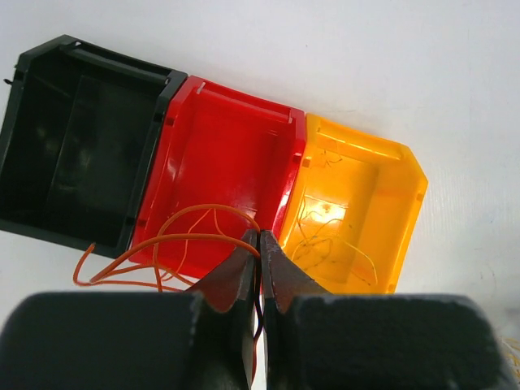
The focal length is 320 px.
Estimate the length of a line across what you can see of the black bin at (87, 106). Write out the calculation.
Real size ≈ 18.1 cm
Opposite edges: (45, 239), (106, 49)
Apparent size = sqrt((106 - 45)^2 + (239 - 49)^2) = 200 px
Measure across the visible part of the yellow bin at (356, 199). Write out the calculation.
Real size ≈ 11.8 cm
Opposite edges: (292, 193), (411, 231)
Apparent size = sqrt((411 - 292)^2 + (231 - 193)^2) = 125 px
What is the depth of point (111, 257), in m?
0.26
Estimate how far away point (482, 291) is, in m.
0.39
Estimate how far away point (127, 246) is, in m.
0.26
